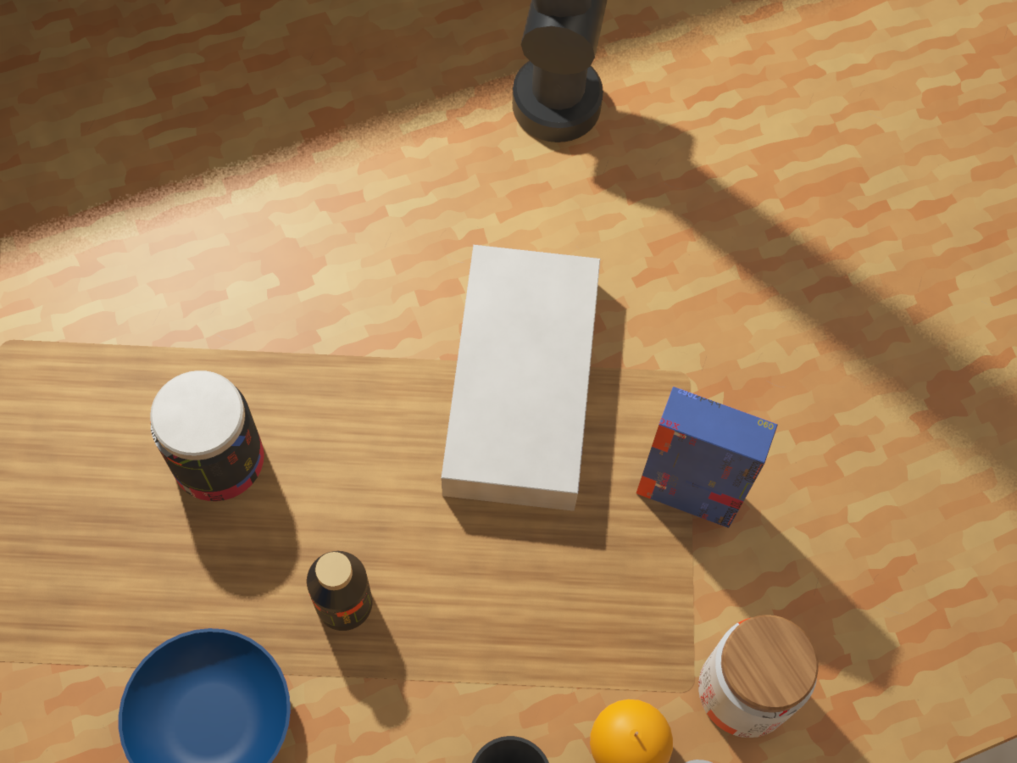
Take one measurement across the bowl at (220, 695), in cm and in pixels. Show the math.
Physical span ≈ 14.5 cm
Edge pixels: (122, 695), (289, 695)
Span in pixels = 289 - 122 = 167 px
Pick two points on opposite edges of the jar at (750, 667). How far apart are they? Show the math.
Physical span ≈ 8.5 cm
Edge pixels: (722, 639), (795, 712)
Span in pixels = √((795 - 722)² + (712 - 639)²) = 103 px
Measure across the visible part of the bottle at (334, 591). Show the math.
Physical span ≈ 5.1 cm
Edge pixels: (311, 597), (369, 583)
Span in pixels = √((369 - 311)² + (597 - 583)²) = 60 px
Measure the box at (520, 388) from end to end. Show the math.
Physical span ≈ 25.3 cm
Edge pixels: (507, 503), (536, 252)
Span in pixels = √((536 - 507)² + (503 - 252)²) = 253 px
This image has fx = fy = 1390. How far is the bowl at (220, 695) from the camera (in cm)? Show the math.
Distance = focal length × physical span / span in pixels = 1390 × 14.5 / 167 = 120.7 cm
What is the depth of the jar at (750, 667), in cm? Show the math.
Distance = focal length × physical span / span in pixels = 1390 × 8.5 / 103 = 114.7 cm
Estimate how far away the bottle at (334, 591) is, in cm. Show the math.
Distance = focal length × physical span / span in pixels = 1390 × 5.1 / 60 = 118.1 cm
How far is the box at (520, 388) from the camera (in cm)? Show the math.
Distance = focal length × physical span / span in pixels = 1390 × 25.3 / 253 = 139.0 cm
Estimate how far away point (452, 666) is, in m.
1.266
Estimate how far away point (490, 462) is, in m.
1.293
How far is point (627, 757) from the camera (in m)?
1.178
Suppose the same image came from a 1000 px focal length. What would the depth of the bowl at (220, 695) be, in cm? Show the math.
Distance = focal length × physical span / span in pixels = 1000 × 14.5 / 167 = 86.8 cm
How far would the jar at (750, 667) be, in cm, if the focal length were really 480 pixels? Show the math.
Distance = focal length × physical span / span in pixels = 480 × 8.5 / 103 = 39.6 cm
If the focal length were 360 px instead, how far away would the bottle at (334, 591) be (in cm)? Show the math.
Distance = focal length × physical span / span in pixels = 360 × 5.1 / 60 = 30.6 cm
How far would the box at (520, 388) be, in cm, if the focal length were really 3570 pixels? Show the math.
Distance = focal length × physical span / span in pixels = 3570 × 25.3 / 253 = 357.0 cm
